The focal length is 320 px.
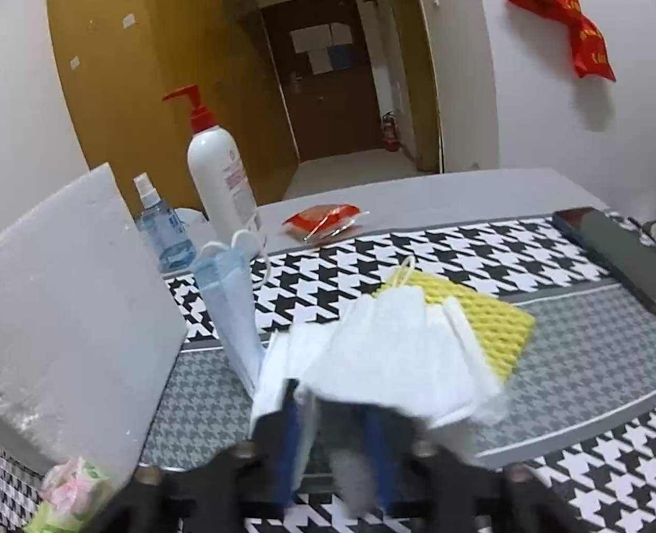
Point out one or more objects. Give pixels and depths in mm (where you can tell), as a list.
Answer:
- dark phone (624, 259)
- white pump bottle (220, 176): 287 mm
- blue mask (231, 311): 170 mm
- red packet (324, 218): 328 mm
- yellow foam net (483, 327)
- blue spray bottle (165, 233): 355 mm

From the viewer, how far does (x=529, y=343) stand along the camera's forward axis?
6.80 inches

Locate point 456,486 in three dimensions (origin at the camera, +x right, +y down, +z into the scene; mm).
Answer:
(30, 50, 57)

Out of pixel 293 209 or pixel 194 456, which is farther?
pixel 293 209

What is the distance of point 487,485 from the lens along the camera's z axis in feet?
0.192

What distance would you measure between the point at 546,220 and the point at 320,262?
253 millimetres

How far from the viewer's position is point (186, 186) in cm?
134.0

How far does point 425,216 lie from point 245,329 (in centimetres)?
24.2

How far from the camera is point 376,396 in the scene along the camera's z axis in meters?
0.101

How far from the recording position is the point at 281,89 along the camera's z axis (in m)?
3.292

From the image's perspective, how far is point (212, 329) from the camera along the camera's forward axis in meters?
0.257

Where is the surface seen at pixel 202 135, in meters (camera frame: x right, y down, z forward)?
(-0.121, -0.130, 0.276)

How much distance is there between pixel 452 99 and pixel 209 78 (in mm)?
1325

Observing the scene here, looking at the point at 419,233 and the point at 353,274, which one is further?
the point at 419,233

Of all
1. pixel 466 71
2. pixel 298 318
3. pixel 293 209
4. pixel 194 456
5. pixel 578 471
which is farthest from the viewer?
pixel 466 71

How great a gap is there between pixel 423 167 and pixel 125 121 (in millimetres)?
2332

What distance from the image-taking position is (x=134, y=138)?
1.192 metres

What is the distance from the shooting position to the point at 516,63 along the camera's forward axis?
0.873 meters
